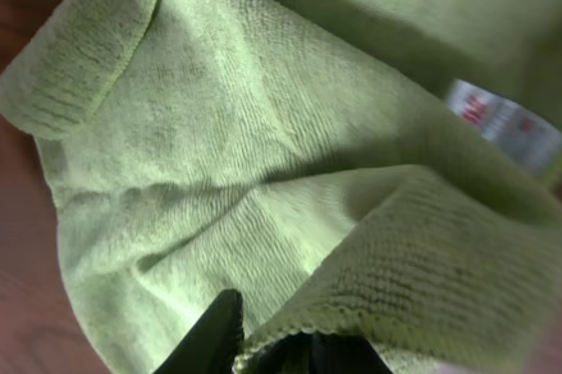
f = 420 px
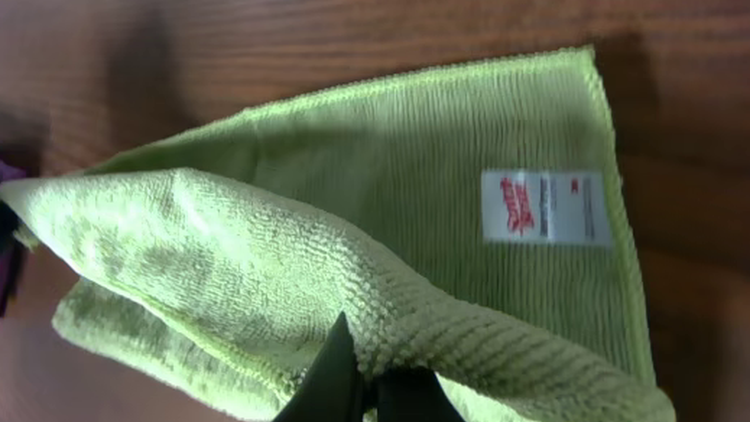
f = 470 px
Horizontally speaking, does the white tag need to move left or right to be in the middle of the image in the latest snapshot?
left
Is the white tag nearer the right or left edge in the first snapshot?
right
